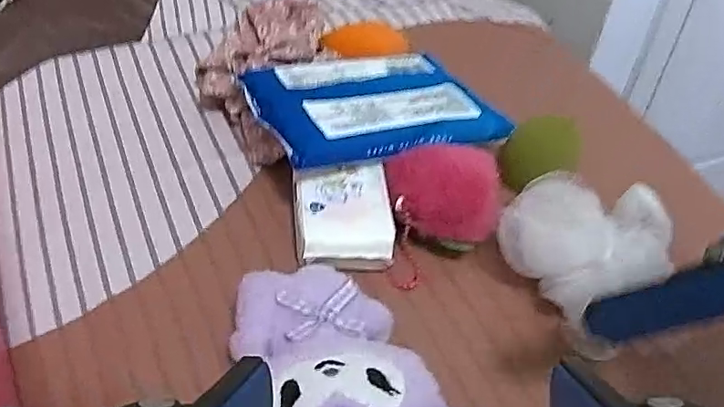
Along the camera's left-right direction, which way would the pink pompom have to move to get closer to the fluffy white toy: right or left?
Right

Which side of the fluffy white toy do I nudge, left or right, so it ends up farther from the middle of the image?
Left

